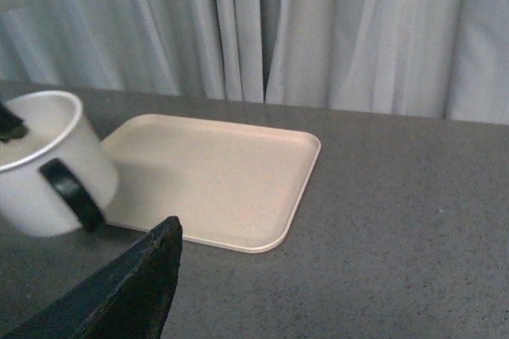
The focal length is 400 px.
lateral offset of the mug at [56, 175] from the gripper fingers? (Unit: cm)
Left 20.9 cm
Report the depth value at the mug at [56, 175]. (Unit: cm)
30.6 cm
